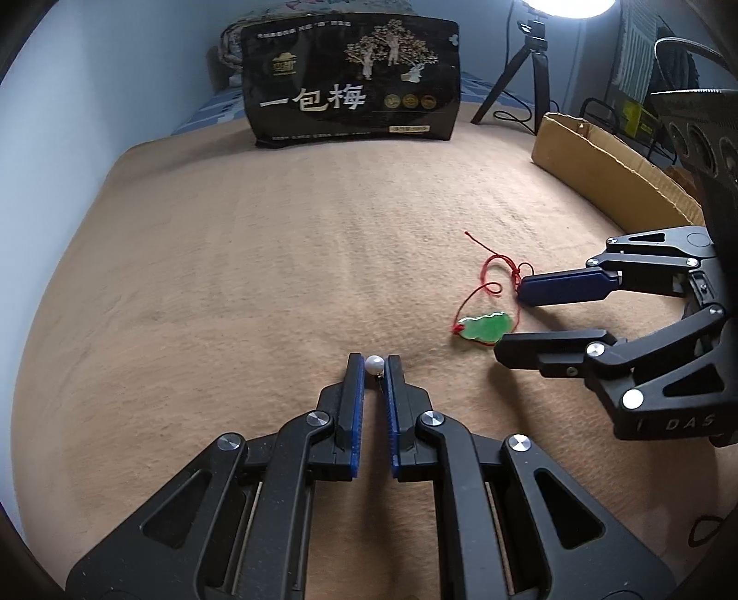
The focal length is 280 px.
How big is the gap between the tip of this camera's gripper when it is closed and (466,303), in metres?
0.061

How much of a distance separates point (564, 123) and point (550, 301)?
29.7 centimetres

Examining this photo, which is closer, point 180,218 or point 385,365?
point 385,365

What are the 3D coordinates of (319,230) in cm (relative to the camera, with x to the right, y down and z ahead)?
(-3.3, -3.9, 17.9)

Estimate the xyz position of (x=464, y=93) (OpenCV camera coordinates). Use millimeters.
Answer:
(238, -501, 566)

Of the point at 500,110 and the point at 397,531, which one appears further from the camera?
the point at 500,110

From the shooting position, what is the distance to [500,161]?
263 mm

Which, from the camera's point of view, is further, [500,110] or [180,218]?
[500,110]

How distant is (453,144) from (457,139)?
0.072 feet

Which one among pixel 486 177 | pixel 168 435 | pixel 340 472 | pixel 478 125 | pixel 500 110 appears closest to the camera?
pixel 340 472

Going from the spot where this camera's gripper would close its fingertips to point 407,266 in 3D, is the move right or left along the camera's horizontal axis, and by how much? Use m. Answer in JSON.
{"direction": "right", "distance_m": 0.021}

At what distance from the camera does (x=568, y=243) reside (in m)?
0.180

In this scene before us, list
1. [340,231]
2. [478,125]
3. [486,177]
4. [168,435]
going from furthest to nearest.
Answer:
[478,125] > [486,177] > [340,231] > [168,435]

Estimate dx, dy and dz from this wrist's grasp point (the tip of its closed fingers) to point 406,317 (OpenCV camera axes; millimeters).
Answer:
(18, -22, 9)

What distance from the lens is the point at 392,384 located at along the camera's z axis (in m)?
0.098

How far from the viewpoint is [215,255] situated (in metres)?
0.164

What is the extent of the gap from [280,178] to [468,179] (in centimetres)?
16.5

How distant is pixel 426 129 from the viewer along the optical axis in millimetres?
281

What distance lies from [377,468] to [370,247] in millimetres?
121

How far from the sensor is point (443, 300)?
0.146 m

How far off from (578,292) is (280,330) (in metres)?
0.156

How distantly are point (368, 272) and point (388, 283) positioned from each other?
13 millimetres

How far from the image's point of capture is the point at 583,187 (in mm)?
224

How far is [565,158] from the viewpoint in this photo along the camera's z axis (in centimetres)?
22.5

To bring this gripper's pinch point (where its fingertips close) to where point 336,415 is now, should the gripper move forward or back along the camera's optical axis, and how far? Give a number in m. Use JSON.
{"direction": "back", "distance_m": 0.047}

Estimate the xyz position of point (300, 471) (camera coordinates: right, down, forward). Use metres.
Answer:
(-0.017, 0.044, 0.058)

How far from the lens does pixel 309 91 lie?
239 mm
